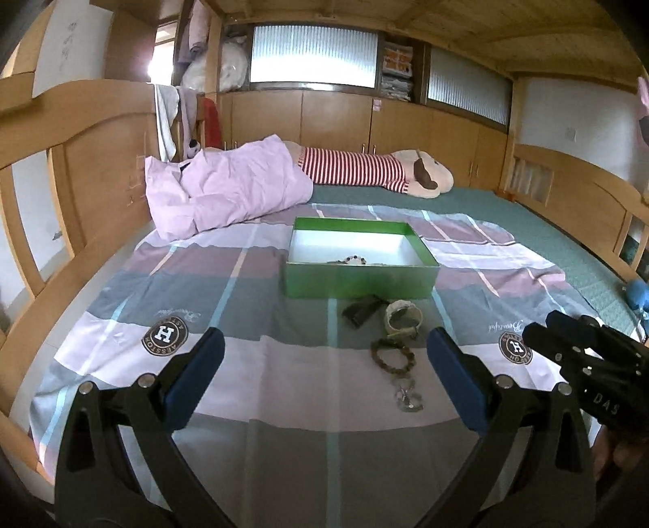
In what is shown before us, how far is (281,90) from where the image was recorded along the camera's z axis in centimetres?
108.3

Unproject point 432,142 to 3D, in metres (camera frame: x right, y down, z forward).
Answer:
(0.648, -0.690, 1.286)

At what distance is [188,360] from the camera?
7.7 cm

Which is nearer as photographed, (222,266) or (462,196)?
(222,266)

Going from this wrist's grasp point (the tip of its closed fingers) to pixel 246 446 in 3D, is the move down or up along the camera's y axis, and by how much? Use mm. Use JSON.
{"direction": "down", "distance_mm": 171}

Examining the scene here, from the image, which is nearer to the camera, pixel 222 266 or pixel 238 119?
pixel 222 266

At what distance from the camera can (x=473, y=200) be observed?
1163 mm

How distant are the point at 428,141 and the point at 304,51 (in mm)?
894

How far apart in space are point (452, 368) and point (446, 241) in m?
0.684

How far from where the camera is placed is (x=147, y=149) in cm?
56.1

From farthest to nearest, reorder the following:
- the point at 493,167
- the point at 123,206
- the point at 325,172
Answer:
the point at 493,167, the point at 325,172, the point at 123,206

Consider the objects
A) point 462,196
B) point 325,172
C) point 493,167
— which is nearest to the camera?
point 325,172

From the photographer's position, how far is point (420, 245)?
50.2 cm

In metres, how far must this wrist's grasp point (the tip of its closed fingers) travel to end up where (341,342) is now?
0.243

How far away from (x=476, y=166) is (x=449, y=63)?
72.1cm

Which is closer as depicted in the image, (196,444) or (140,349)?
(196,444)

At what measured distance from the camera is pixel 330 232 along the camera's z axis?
1.943 feet

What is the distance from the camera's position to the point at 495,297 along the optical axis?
44.3 centimetres

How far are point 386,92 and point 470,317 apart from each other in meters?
1.508

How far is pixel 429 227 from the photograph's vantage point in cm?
76.5

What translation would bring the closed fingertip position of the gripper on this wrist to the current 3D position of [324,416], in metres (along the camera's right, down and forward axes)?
(0.001, 0.152, 0.119)

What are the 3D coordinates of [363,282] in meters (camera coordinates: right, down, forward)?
(0.067, 0.042, 0.421)

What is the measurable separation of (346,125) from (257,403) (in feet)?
4.348

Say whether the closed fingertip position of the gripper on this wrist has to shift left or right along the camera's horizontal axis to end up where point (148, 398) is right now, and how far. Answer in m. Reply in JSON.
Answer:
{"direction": "left", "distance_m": 0.055}

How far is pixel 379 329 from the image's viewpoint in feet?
1.246

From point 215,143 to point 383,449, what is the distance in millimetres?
1343

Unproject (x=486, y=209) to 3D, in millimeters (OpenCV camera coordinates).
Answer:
(814, -240, 1043)
